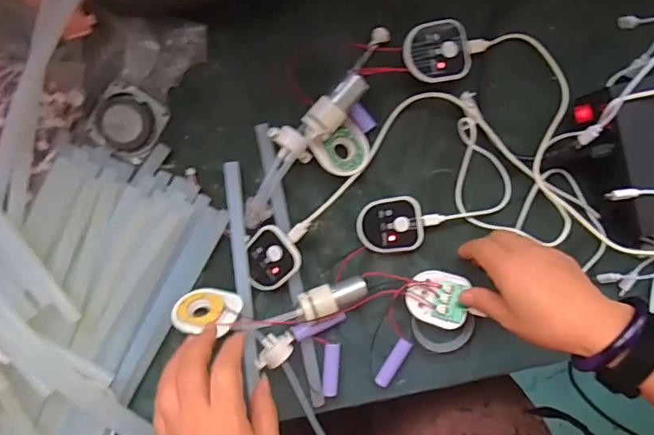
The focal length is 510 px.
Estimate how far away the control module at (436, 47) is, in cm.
45.8
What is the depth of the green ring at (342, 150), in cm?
46.3
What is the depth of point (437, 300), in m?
0.477
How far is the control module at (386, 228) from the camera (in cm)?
47.9
